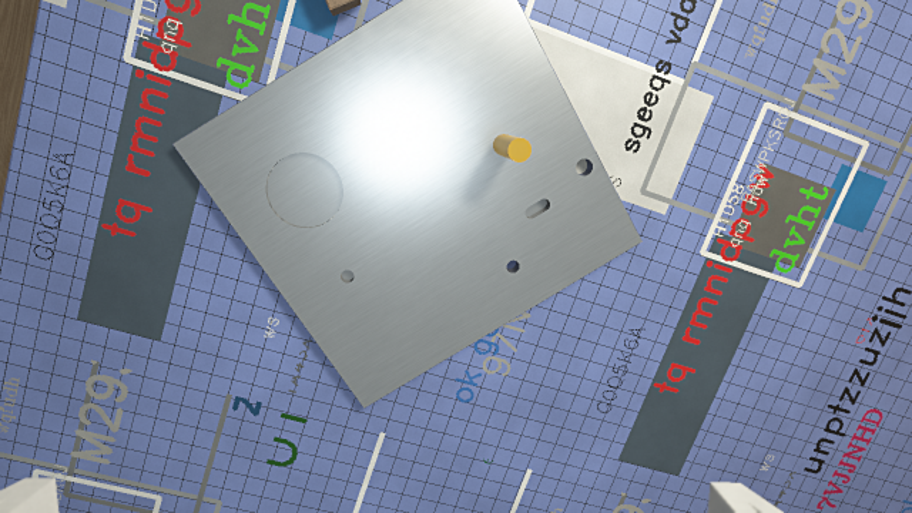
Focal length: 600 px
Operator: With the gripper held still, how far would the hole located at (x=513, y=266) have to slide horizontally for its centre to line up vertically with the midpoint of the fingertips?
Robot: Approx. 86 millimetres
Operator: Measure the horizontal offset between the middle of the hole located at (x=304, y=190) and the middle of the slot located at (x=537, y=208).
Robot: Approx. 142 millimetres
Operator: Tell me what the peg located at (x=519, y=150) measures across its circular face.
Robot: Approx. 13 millimetres
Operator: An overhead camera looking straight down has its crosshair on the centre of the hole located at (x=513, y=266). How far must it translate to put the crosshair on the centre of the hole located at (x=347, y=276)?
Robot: Approx. 104 millimetres
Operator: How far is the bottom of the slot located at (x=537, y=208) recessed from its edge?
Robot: Approx. 8 millimetres
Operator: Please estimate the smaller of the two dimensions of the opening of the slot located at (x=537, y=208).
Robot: Approx. 8 millimetres
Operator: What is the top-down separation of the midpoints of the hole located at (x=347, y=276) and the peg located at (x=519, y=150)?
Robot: Approx. 125 millimetres
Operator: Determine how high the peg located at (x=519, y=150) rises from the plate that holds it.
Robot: Approx. 48 millimetres
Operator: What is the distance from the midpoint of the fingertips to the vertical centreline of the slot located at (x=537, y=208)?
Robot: Approx. 92 millimetres
